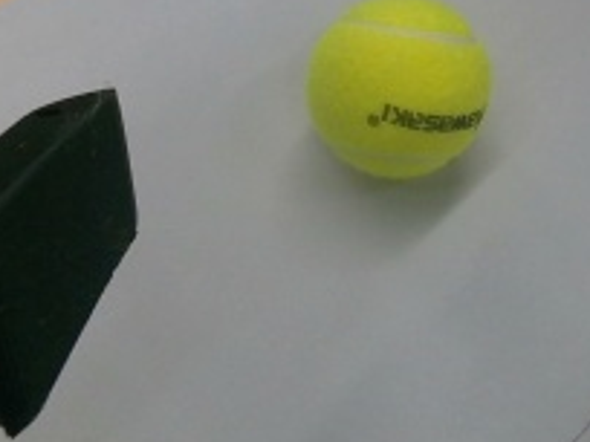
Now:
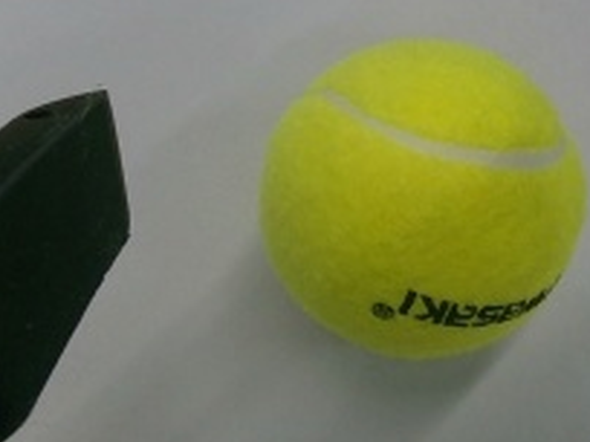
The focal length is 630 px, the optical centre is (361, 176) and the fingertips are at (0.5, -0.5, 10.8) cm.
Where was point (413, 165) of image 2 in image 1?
[385, 40]
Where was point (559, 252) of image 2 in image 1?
[472, 93]
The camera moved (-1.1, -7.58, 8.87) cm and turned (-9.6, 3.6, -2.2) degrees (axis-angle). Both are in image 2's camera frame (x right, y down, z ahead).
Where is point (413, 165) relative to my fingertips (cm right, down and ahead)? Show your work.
Same point in image 1: (385, 40)
Lens distortion: small
Without the rotation = (385, 40) rotated by (9.6, -3.6, 2.2) degrees = (353, -75)
Parallax in y = -75 - 165 = -240 px
Pixels from centre = -75 - 176 = -251 px
Depth = (focal length * move down - pixels from centre * move ahead) / parallax = (630 * (-7.58) - (-251) * 8.87) / (-240) = (-4775.4 - (-2226.37)) / (-240) = -2549.03 / (-240) = 10.6 cm
Right of the camera = (x - centre x) * depth / focal length = (413 - 361) * 10.6 / 630 = 0.9 cm
Down from the camera = (y - centre y) * depth / focal length = (165 - 176) * 10.6 / 630 = -0.2 cm
Offset = (right, down, depth) - fingertips = (0.9, -0.2, 10.6) - (0.5, -0.5, 10.8) = (0.4, 0.3, -0.2) cm
Between the fingers? yes
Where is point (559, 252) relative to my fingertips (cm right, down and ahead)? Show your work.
Same point in image 1: (472, 93)
Lens distortion: small
Without the rotation = (472, 93) rotated by (9.6, -3.6, 2.2) degrees = (440, -13)
Parallax in y = -13 - 252 = -265 px
Pixels from centre = -13 - 176 = -189 px
Depth = (focal length * move down - pixels from centre * move ahead) / parallax = (630 * (-7.58) - (-189) * 8.87) / (-265) = (-4775.4 - (-1676.43)) / (-265) = -3098.97 / (-265) = 11.7 cm
Right of the camera = (x - centre x) * depth / focal length = (559 - 361) * 11.7 / 630 = 3.7 cm
Down from the camera = (y - centre y) * depth / focal length = (252 - 176) * 11.7 / 630 = 1.4 cm
Offset = (right, down, depth) - fingertips = (3.7, 1.4, 11.7) - (0.5, -0.5, 10.8) = (3.2, 1.9, 0.9) cm
Between the fingers? no
